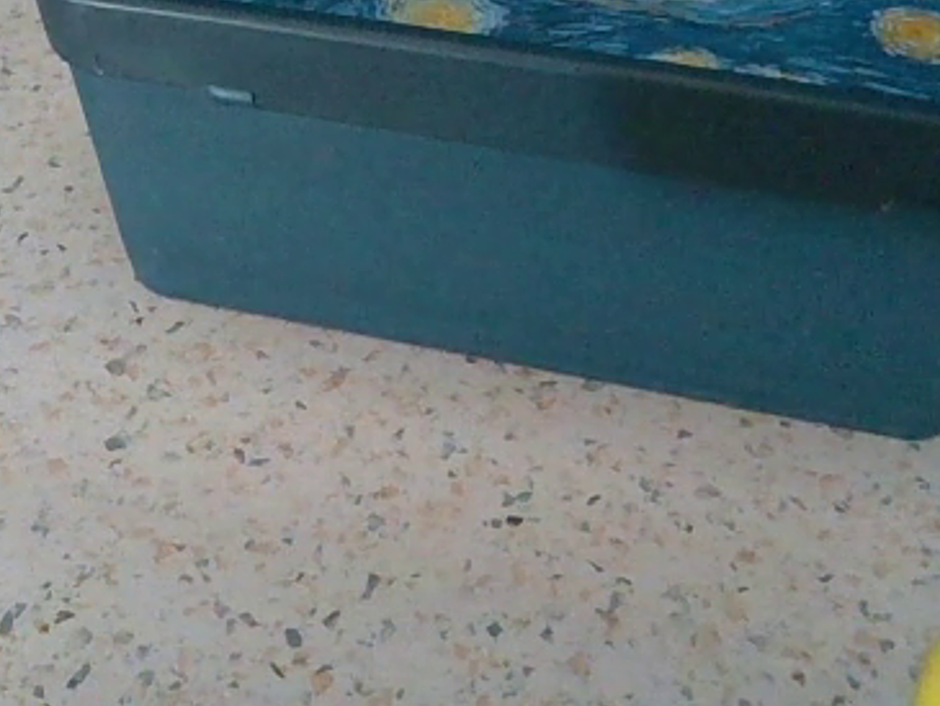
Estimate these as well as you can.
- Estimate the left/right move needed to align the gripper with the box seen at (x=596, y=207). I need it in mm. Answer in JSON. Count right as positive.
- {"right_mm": 30}
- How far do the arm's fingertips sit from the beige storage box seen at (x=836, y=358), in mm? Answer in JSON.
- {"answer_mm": null}
